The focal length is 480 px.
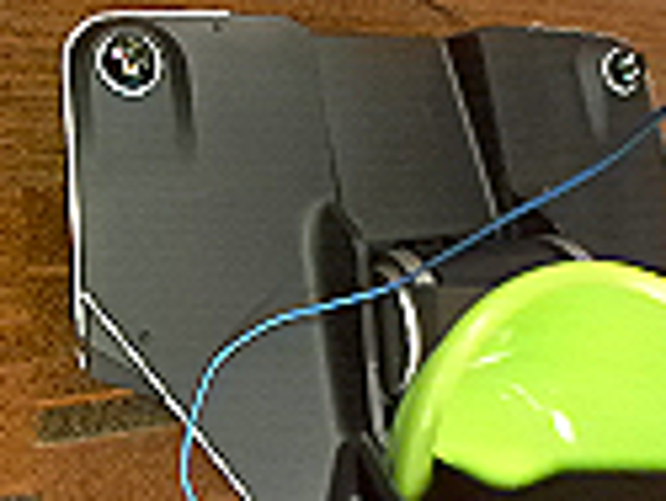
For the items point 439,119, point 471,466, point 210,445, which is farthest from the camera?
point 439,119

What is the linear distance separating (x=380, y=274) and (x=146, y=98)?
25.2 centimetres

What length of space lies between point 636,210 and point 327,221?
15.01 inches

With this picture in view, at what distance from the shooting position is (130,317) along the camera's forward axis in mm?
373

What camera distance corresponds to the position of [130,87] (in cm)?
40.2

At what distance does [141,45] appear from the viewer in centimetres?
40.9

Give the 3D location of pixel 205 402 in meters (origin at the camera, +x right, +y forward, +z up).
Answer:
(-0.101, 0.375, -0.120)

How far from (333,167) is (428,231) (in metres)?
0.132

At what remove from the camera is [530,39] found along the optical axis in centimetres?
56.9

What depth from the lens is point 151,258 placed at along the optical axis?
38.7 cm

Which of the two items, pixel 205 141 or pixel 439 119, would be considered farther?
pixel 439 119

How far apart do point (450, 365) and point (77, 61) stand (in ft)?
1.355

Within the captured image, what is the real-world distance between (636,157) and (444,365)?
59.1 centimetres

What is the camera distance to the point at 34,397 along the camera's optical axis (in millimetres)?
618

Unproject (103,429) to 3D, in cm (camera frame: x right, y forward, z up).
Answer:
(-31.8, 64.6, -24.8)

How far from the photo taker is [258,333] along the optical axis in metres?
0.396

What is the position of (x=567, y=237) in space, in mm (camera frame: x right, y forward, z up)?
(249, 539, 14)

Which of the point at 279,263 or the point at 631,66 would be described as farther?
the point at 631,66

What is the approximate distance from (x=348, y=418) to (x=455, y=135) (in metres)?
0.330

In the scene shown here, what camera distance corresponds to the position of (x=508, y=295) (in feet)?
0.367

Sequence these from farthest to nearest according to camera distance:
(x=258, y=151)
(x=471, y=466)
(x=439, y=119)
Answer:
(x=439, y=119)
(x=258, y=151)
(x=471, y=466)

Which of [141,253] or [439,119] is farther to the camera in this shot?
[439,119]

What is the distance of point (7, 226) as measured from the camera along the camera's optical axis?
2.015ft
